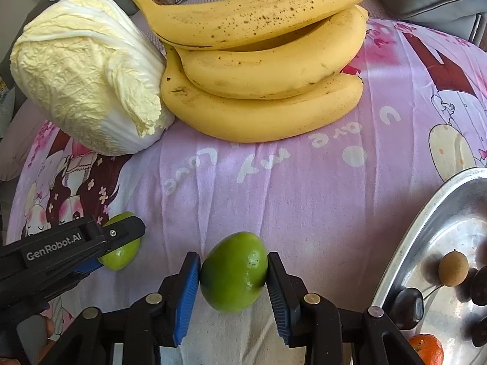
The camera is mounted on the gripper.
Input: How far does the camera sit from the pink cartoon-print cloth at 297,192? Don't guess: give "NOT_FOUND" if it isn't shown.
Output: 5.9 in
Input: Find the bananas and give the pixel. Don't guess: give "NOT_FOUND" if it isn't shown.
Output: 261,68
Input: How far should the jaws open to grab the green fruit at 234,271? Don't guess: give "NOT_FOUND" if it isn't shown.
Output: 1.4 in
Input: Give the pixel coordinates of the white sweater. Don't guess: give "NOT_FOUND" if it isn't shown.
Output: NOT_FOUND
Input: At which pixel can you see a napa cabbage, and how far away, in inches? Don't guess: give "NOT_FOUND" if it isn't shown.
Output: 84,71, 3.7 in
